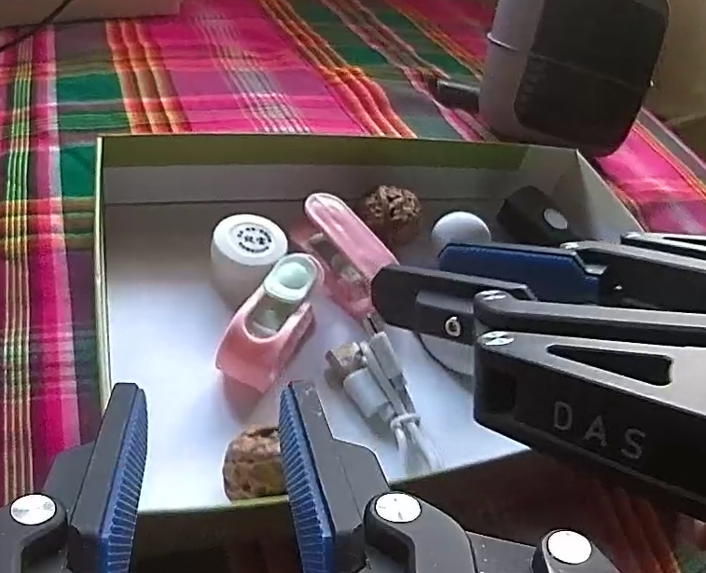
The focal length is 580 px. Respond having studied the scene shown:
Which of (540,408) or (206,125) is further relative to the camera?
(206,125)

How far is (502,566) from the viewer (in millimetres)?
76

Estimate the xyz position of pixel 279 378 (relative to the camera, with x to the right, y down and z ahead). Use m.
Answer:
(-0.024, 0.030, 0.187)

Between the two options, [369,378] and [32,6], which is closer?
[369,378]

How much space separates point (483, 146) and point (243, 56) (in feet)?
0.576

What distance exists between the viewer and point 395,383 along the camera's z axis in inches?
7.30

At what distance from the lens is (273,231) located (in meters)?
0.206

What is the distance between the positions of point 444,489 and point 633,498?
0.332 feet

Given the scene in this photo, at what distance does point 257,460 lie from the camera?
13.9 cm

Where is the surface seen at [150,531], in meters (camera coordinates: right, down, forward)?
(-0.044, 0.058, 0.120)

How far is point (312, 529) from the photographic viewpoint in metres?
0.083

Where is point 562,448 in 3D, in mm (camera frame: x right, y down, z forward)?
(39, 29, 96)

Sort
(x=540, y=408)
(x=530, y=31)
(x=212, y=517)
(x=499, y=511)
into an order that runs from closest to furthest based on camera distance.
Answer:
(x=540, y=408), (x=212, y=517), (x=499, y=511), (x=530, y=31)

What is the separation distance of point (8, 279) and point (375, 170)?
15.9cm

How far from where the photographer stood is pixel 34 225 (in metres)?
0.201

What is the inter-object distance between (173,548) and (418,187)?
0.190m

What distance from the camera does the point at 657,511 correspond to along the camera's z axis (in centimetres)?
19.5

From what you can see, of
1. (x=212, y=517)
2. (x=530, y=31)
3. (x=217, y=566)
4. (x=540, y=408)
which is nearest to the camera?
(x=540, y=408)

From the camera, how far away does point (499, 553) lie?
0.079 metres

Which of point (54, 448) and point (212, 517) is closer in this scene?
point (212, 517)

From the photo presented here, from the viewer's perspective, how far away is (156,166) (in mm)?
211

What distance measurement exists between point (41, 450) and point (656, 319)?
16.3 centimetres

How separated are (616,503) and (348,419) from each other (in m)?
0.112
